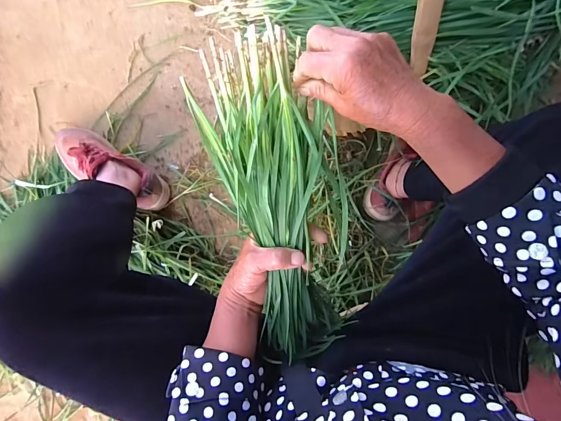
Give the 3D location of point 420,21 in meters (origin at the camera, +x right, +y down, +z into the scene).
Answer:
(0.184, -0.249, 0.455)

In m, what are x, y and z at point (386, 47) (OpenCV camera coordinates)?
(0.091, -0.141, 0.300)

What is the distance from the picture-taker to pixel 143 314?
1.481 feet

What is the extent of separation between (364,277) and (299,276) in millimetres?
428

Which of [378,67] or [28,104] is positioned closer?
[378,67]

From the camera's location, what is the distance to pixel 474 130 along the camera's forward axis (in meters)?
0.30

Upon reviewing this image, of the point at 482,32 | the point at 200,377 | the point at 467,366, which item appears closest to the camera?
the point at 200,377

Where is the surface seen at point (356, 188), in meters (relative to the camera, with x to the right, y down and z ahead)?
(0.178, -0.051, 0.808)

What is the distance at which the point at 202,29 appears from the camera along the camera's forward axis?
848 mm

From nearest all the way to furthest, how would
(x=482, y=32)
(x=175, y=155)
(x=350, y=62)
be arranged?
(x=350, y=62) < (x=482, y=32) < (x=175, y=155)

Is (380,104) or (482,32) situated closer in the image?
(380,104)

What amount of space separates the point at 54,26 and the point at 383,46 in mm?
878

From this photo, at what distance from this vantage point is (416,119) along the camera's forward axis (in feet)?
0.96

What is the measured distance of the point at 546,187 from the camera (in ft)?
0.94

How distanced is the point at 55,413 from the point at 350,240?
755 millimetres

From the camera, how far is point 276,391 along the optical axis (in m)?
0.41

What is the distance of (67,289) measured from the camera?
421mm

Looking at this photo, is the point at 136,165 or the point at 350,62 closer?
the point at 350,62

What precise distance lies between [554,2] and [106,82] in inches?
33.95

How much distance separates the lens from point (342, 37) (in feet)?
0.97

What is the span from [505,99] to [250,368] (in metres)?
0.53

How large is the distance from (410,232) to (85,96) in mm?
830

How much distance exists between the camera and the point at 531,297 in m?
0.31
